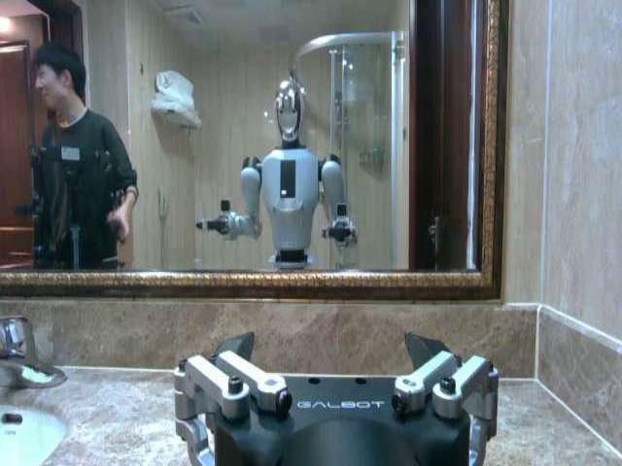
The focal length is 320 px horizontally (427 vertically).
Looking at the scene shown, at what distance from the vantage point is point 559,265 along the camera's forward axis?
0.615m

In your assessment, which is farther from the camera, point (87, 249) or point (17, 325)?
point (87, 249)

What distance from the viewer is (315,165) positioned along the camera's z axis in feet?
4.951

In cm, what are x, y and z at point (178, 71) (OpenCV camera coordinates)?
(-121.1, -111.2, 280.0)

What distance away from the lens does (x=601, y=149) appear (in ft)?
1.753

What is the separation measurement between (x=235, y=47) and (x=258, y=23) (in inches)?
11.69

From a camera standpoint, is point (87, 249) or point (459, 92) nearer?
point (459, 92)

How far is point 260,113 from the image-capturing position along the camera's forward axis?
2.953 m

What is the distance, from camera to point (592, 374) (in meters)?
0.528

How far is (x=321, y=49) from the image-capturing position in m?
2.475

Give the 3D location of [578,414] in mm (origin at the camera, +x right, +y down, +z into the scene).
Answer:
(462, 232, 546)

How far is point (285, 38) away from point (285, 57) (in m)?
0.154

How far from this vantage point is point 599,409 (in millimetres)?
512

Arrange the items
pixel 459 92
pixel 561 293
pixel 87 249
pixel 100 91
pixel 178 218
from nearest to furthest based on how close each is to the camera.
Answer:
pixel 561 293 → pixel 459 92 → pixel 87 249 → pixel 100 91 → pixel 178 218

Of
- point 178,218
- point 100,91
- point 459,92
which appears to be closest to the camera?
point 459,92

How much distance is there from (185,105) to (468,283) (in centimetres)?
252.1

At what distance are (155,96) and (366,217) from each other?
6.343 ft

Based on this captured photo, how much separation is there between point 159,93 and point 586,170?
8.786 feet

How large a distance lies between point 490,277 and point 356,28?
2567 mm

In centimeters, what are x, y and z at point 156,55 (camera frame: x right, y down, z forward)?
(-125.6, -108.9, 250.6)

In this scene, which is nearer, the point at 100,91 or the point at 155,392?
the point at 155,392

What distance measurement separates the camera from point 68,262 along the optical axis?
4.955 feet

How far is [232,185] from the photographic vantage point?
288.0 cm
